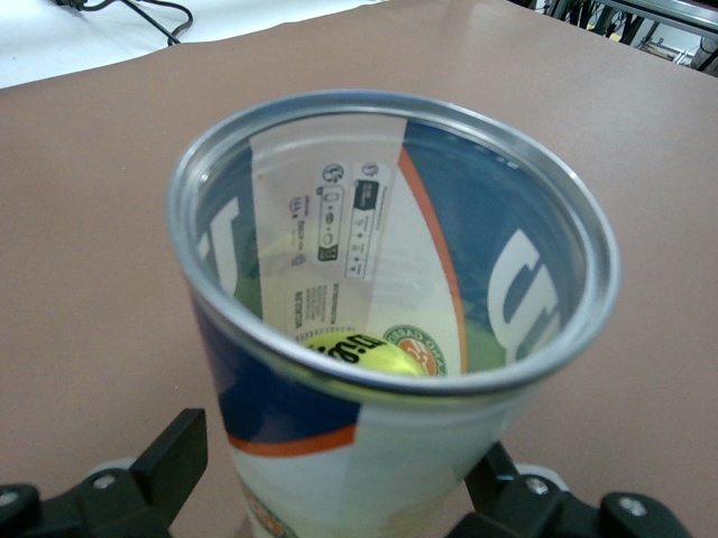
How far does the can at pixel (402, 219) sit from the gripper fingertips? Report lengths in mm. Answer: 90
How far left or right should I steer the arm to line up with the yellow-green tennis ball at pixel (355, 348)? Report lengths in mm. Positive means left. Answer: -8
In the hand cam, gripper up or down to aim squarely at the yellow-green tennis ball at pixel (355, 348)? Answer: up
